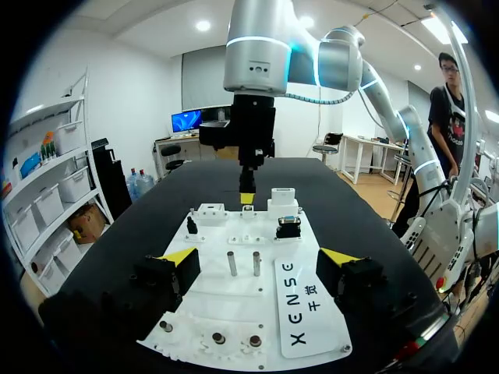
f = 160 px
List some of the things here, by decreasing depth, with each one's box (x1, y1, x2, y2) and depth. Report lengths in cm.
1. blue monitor: [172, 111, 202, 132], 260.7 cm
2. black stool: [161, 144, 185, 174], 207.1 cm
3. white desk: [341, 135, 405, 185], 203.2 cm
4. black stool: [313, 133, 343, 164], 190.4 cm
5. water bottle: [136, 169, 154, 197], 161.3 cm
6. water bottle: [126, 168, 139, 202], 158.5 cm
7. black connector: [187, 217, 198, 235], 25.6 cm
8. metal peg: [227, 251, 237, 277], 18.2 cm
9. metal peg: [253, 252, 260, 277], 18.0 cm

